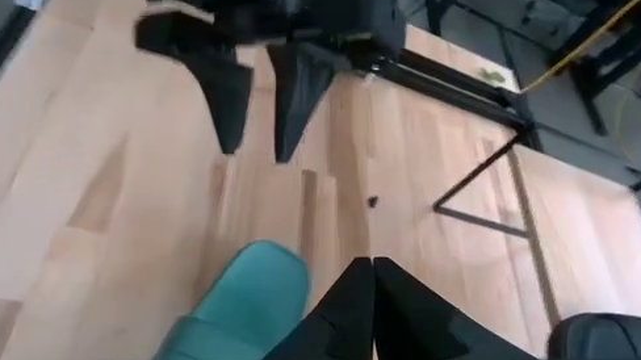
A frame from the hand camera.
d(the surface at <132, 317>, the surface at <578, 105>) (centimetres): 333
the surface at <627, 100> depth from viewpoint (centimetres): 332
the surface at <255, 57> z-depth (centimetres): 59
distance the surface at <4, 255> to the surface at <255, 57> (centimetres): 38
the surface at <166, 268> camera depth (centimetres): 39
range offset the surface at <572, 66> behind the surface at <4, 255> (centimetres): 289
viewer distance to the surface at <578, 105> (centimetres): 295
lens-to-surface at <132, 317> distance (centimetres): 35
